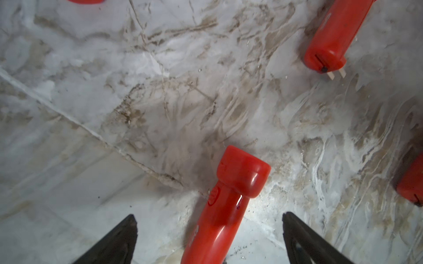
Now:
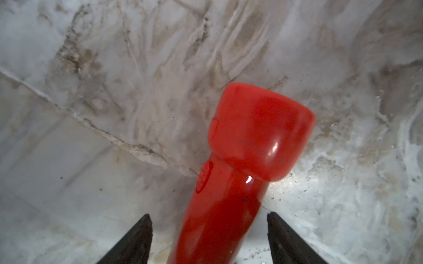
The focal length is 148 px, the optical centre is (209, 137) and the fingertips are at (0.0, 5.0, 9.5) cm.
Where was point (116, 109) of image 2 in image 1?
[152, 149]
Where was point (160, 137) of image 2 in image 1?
[180, 169]
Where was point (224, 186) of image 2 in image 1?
[227, 201]
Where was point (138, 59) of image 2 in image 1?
[171, 119]
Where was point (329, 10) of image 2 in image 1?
[277, 108]
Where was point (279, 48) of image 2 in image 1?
[253, 123]
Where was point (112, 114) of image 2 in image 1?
[148, 152]
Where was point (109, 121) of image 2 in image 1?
[145, 157]
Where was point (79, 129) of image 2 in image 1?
[121, 161]
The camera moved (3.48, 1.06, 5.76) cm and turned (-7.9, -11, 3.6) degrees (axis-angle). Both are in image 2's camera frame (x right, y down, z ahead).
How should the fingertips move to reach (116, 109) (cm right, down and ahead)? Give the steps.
In image 1: (152, 149)
Lens distortion: small
Without the rotation = (152, 149) rotated by (7.9, 11, -3.6) degrees = (183, 131)
Parallax in x = 183 - 116 = 67 px
Pixels from centre = 183 - 209 = -26 px
Depth = (focal length × move right - pixels from centre × move ahead) / parallax = (148 × 3.48 - (-26) × 5.76) / 67 = (515.04 - (-149.76)) / 67 = 664.8 / 67 = 9.9 cm
Right of the camera = (x - centre x) × depth / focal length = (116 - 209) × 9.9 / 148 = -6.2 cm
Down from the camera = (y - centre y) × depth / focal length = (109 - 137) × 9.9 / 148 = -1.9 cm
Offset = (right, down, depth) - fingertips = (-6.2, -1.9, 9.9) - (0.0, 5.0, 9.5) = (-6.2, -6.9, 0.4) cm
Would closing now pinch that exact spot? no
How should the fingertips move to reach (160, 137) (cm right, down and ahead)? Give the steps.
In image 1: (180, 169)
Lens distortion: small
Without the rotation = (180, 169) rotated by (7.9, 11, -3.6) degrees = (210, 149)
Parallax in x = 210 - 160 = 50 px
Pixels from centre = 210 - 209 = 1 px
Depth = (focal length × move right - pixels from centre × move ahead) / parallax = (148 × 3.48 - 1 × 5.76) / 50 = (515.04 - 5.76) / 50 = 509.28 / 50 = 10.2 cm
Right of the camera = (x - centre x) × depth / focal length = (160 - 209) × 10.2 / 148 = -3.4 cm
Down from the camera = (y - centre y) × depth / focal length = (137 - 137) × 10.2 / 148 = 0.0 cm
Offset = (right, down, depth) - fingertips = (-3.4, 0.0, 10.2) - (0.0, 5.0, 9.5) = (-3.4, -5.0, 0.7) cm
Would closing now pinch that exact spot? no
